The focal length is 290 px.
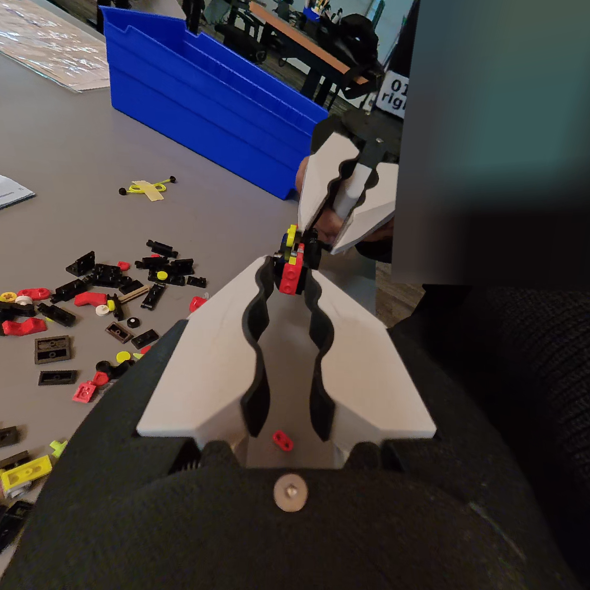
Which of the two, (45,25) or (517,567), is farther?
(45,25)

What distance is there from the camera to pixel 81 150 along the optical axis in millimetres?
310

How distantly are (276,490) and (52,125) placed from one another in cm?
43.0

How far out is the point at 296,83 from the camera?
4.91 metres

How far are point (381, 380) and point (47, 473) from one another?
0.17 metres

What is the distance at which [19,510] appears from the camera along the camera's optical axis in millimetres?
129

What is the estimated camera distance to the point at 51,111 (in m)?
0.33

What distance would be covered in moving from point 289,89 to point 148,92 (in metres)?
0.25

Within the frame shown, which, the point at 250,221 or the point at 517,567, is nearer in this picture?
the point at 517,567

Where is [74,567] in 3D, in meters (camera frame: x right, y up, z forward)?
(-0.032, -0.040, 0.042)

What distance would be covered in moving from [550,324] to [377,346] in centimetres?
16.0

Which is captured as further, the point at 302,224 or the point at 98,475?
the point at 302,224

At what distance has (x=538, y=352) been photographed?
6.98 inches

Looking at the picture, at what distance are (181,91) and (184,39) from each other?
0.22m

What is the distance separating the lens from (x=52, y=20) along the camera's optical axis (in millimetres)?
492

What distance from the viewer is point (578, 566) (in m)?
0.13

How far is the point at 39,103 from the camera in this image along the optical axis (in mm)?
331

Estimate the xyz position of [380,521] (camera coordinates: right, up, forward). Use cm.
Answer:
(1.4, -3.7, 4.7)

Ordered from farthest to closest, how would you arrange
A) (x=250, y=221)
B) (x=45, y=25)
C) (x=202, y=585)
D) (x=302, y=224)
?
(x=45, y=25)
(x=250, y=221)
(x=302, y=224)
(x=202, y=585)

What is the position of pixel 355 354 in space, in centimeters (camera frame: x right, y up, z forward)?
(1.7, -1.7, 8.3)

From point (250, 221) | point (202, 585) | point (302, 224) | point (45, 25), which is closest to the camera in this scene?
point (202, 585)

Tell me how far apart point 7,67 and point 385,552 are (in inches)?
22.08

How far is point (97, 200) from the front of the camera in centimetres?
27.4
